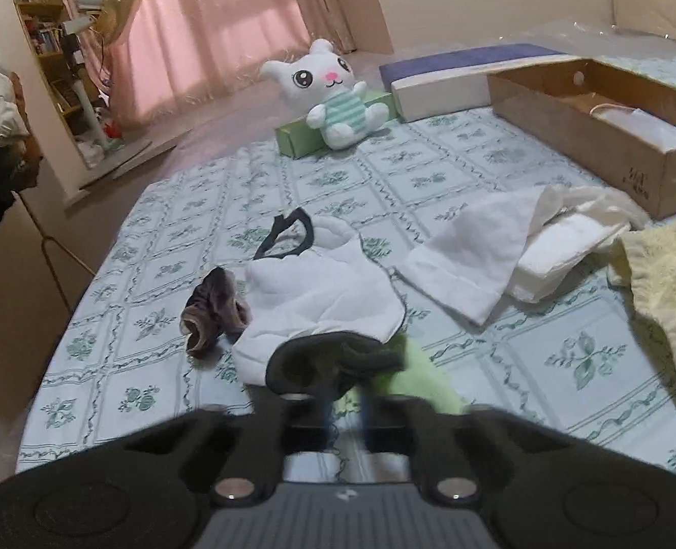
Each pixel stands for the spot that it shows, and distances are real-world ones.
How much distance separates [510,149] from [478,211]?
23.0 cm

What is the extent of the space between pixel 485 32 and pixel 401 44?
36.7 centimetres

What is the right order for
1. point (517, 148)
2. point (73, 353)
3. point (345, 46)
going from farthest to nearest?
1. point (345, 46)
2. point (517, 148)
3. point (73, 353)

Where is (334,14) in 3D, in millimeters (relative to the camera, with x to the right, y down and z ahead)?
(-29, -1361, 1652)

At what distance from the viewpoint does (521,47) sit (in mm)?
618

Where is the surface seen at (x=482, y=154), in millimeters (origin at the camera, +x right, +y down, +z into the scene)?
(167, -142, 405)

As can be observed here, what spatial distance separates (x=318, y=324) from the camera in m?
0.201

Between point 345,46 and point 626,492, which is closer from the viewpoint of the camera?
point 626,492

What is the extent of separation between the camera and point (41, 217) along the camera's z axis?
1.170m

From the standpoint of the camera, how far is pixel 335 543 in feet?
0.148

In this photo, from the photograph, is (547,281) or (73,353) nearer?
(547,281)

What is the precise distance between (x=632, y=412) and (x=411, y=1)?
1475mm

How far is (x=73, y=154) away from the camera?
4.517 ft

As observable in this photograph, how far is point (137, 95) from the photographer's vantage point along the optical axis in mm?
1751

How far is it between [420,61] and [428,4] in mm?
775

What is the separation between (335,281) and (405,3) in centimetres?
137.6

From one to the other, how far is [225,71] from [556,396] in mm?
2113

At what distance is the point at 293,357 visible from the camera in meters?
0.175

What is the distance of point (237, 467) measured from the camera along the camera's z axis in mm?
64

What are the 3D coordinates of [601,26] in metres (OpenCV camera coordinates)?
(1.186, -1.153, 1.132)

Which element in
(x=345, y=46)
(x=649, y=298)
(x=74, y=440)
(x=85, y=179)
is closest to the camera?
(x=649, y=298)

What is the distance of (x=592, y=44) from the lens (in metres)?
0.809

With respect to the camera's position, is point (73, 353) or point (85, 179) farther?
point (85, 179)
